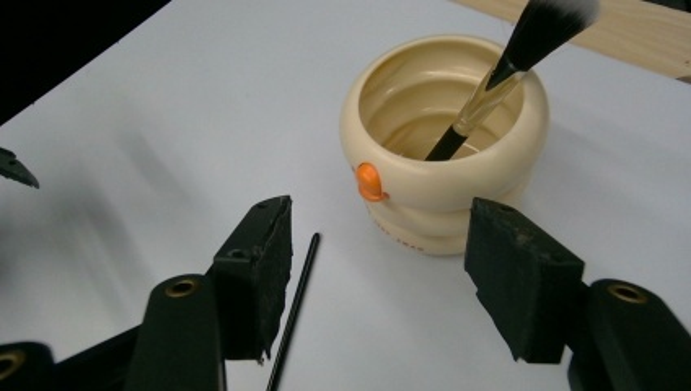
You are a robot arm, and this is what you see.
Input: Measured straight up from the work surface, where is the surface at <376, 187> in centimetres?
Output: 8.5cm
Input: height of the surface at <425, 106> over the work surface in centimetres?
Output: 4.4cm
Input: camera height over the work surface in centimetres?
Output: 23.0cm
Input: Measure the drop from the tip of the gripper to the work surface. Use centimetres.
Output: 12.8cm
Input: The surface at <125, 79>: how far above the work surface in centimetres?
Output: 0.0cm
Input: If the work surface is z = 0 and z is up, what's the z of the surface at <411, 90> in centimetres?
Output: 6.1cm
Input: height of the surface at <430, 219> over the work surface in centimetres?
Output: 6.0cm
